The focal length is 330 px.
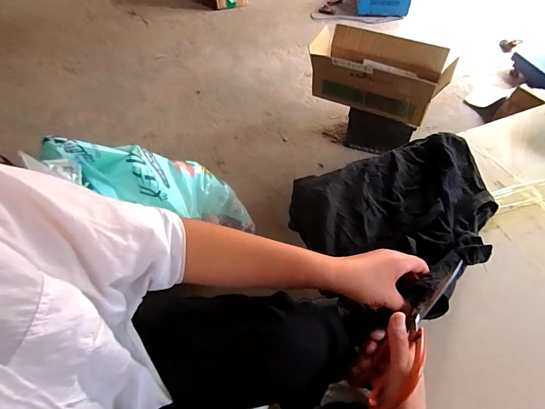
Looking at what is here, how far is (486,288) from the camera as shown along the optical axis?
1.559 feet

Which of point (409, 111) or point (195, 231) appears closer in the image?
point (195, 231)

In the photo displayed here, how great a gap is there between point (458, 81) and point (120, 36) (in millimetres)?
1697

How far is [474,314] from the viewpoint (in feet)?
1.507

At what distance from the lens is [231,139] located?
131.1cm

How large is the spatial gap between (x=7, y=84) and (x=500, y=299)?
2079 mm

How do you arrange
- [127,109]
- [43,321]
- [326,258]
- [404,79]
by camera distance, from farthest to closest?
[127,109] > [404,79] > [326,258] > [43,321]

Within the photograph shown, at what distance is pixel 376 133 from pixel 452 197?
0.651 metres

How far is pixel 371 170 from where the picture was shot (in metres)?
0.605

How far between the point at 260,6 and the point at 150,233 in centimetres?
188.8

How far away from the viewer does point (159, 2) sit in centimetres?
191.7

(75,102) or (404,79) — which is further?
(75,102)

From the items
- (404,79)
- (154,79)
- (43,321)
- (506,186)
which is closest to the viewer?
(43,321)

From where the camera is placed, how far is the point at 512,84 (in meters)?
1.354

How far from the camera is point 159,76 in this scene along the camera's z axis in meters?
1.555

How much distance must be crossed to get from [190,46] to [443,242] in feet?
5.071

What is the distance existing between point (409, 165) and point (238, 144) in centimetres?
81.2

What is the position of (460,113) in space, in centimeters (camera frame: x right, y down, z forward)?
(76.3, -36.9, 127.6)

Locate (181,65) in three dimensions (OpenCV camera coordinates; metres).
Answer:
(-0.419, -0.647, 1.552)

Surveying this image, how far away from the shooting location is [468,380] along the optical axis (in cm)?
42.0

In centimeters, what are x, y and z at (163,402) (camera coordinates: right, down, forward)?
(-12.4, 22.7, 38.7)

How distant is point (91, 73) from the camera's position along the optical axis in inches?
62.77

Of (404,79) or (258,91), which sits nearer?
(404,79)
